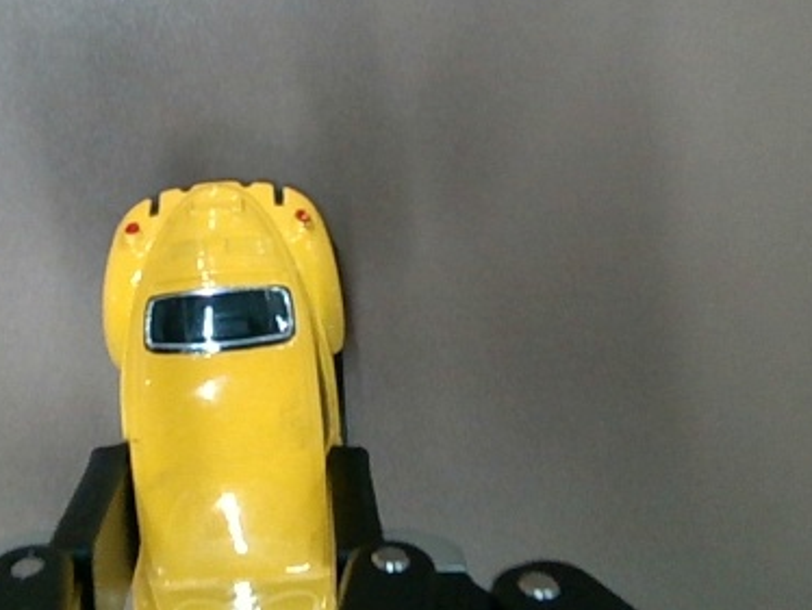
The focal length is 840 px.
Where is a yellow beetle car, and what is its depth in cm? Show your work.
Location: (222, 281)
Opposite edges: (131, 445), (338, 424)
Size in pixels = sqrt((338 - 131)^2 + (445 - 424)^2) = 208 px
Actual size: about 3.8 cm
Depth = focal length * actual size / size in pixels = 840 * 3.8 / 208 = 15.3 cm
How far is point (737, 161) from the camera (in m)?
0.184
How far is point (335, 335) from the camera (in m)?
0.163
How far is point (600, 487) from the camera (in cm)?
19.3
